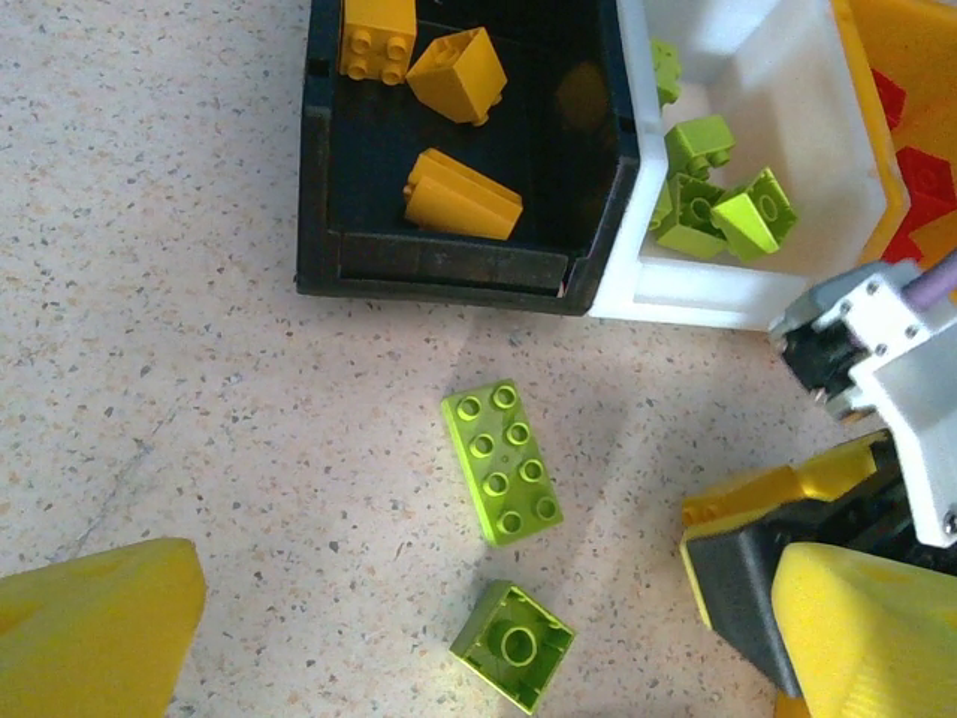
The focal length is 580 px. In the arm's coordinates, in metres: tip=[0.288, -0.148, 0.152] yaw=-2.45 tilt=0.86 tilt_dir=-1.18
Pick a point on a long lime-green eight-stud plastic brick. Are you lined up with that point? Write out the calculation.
Long lime-green eight-stud plastic brick: at (503, 459)
Where the gripper would land if it went straight down: (367, 567)
Gap right in the picture ~ 0.050 m
Gap up in the picture ~ 0.042 m
Picture right, in the arm's axes = (cos(yaw), sin(yaw)) = (cos(-2.45), sin(-2.45)) = (-0.770, -0.638)
Picture up, in the arm's axes = (-sin(yaw), cos(yaw)) = (0.638, -0.770)
Move = gap right * picture right + gap up * picture up = 0.050 * (-0.770, -0.638) + 0.042 * (0.638, -0.770) = (-0.012, -0.064) m
Target = tip + move = (0.288, -0.148) + (-0.012, -0.064) = (0.276, -0.212) m
Length of the move = sqrt((-0.012)**2 + (-0.064)**2) = 0.065 m
Lined up (within 0.02 m)? 0.065 >= 0.02, so no
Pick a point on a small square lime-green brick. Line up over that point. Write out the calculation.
Small square lime-green brick: at (515, 643)
Where the gripper would land if it went straight down: (367, 567)
Gap right in the picture ~ 0.052 m
Gap up in the picture ~ -0.026 m
Picture right, in the arm's axes = (cos(yaw), sin(yaw)) = (cos(-2.45), sin(-2.45)) = (-0.770, -0.638)
Picture up, in the arm's axes = (-sin(yaw), cos(yaw)) = (0.638, -0.770)
Move = gap right * picture right + gap up * picture up = 0.052 * (-0.770, -0.638) + (-0.026) * (0.638, -0.770) = (-0.057, -0.013) m
Target = tip + move = (0.288, -0.148) + (-0.057, -0.013) = (0.231, -0.161) m
Length of the move = sqrt((-0.057)**2 + (-0.013)**2) = 0.058 m
Lined up already (within 0.02 m)? 0.058 >= 0.02, so no
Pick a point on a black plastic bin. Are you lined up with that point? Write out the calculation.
Black plastic bin: at (449, 277)
Where the gripper would land if it went straight down: (367, 567)
Gap right in the picture ~ 0.019 m
Gap up in the picture ~ 0.108 m
Picture right, in the arm's axes = (cos(yaw), sin(yaw)) = (cos(-2.45), sin(-2.45)) = (-0.770, -0.638)
Picture up, in the arm's axes = (-sin(yaw), cos(yaw)) = (0.638, -0.770)
Move = gap right * picture right + gap up * picture up = 0.019 * (-0.770, -0.638) + 0.108 * (0.638, -0.770) = (0.054, -0.095) m
Target = tip + move = (0.288, -0.148) + (0.054, -0.095) = (0.342, -0.243) m
Length of the move = sqrt(0.054**2 + (-0.095)**2) = 0.109 m
Lined up (within 0.02 m)? 0.109 >= 0.02, so no
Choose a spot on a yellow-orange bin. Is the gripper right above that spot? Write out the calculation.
Yellow-orange bin: at (915, 38)
Where the gripper would land if it went straight down: (367, 567)
Gap right in the picture ~ 0.274 m
Gap up in the picture ~ 0.281 m
Picture right, in the arm's axes = (cos(yaw), sin(yaw)) = (cos(-2.45), sin(-2.45)) = (-0.770, -0.638)
Picture up, in the arm's axes = (-sin(yaw), cos(yaw)) = (0.638, -0.770)
Move = gap right * picture right + gap up * picture up = 0.274 * (-0.770, -0.638) + 0.281 * (0.638, -0.770) = (-0.032, -0.391) m
Target = tip + move = (0.288, -0.148) + (-0.032, -0.391) = (0.256, -0.539) m
Length of the move = sqrt((-0.032)**2 + (-0.391)**2) = 0.392 m
Lined up (within 0.02 m)? 0.392 >= 0.02, so no
